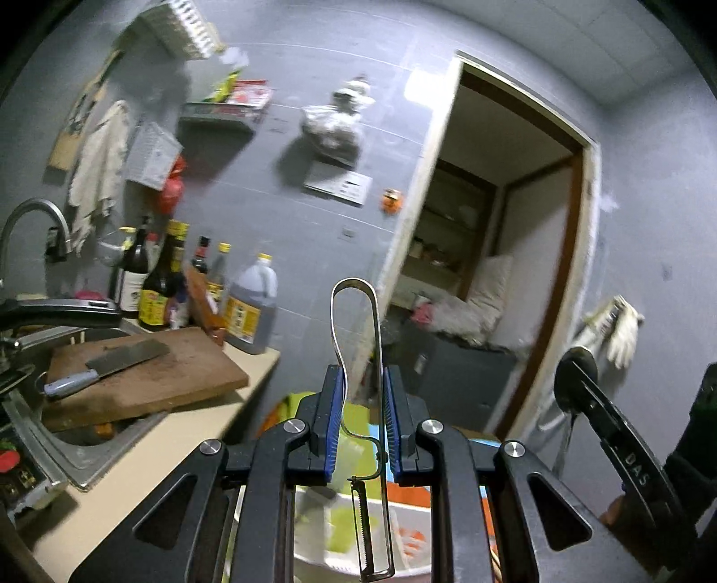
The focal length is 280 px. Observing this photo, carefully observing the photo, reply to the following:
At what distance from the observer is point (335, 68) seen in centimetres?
65.9

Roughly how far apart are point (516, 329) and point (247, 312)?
1347mm

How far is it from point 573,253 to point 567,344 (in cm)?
36.1

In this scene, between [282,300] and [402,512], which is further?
[282,300]

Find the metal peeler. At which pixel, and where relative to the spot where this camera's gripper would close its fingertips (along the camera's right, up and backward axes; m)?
(358, 358), offset (-0.003, -0.128, -0.655)

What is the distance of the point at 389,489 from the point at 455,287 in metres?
1.944

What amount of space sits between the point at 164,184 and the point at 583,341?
1404 mm

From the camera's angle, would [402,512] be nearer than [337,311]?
Yes

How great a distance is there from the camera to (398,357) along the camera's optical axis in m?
1.535

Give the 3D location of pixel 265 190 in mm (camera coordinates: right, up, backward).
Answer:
(-268, 316, -703)

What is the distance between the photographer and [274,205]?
71.0cm

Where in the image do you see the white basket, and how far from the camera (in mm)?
(403,528), 178 mm

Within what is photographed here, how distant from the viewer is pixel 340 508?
177 mm

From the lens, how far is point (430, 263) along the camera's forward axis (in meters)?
2.058

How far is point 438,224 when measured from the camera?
6.706 ft

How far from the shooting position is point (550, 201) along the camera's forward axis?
125.8 cm

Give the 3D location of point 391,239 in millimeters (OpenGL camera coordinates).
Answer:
(89, 175, -748)

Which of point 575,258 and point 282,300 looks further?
point 575,258

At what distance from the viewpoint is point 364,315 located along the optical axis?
0.770m
